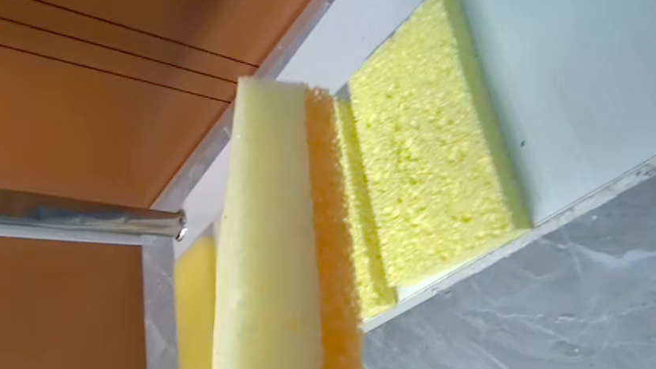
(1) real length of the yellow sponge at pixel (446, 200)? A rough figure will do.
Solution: about 119 mm
